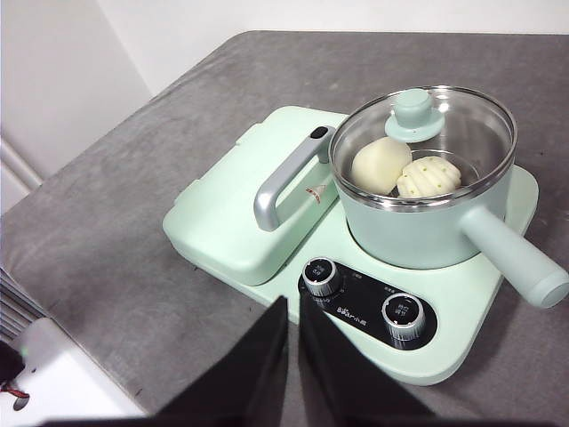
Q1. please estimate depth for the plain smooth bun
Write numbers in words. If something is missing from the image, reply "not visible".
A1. fifteen inches

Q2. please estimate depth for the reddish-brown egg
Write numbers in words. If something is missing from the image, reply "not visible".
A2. not visible

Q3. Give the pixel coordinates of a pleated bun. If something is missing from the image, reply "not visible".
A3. <428, 176>

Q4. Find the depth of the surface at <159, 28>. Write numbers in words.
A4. fifty-two inches

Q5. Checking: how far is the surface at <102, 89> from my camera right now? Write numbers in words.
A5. fifty-nine inches

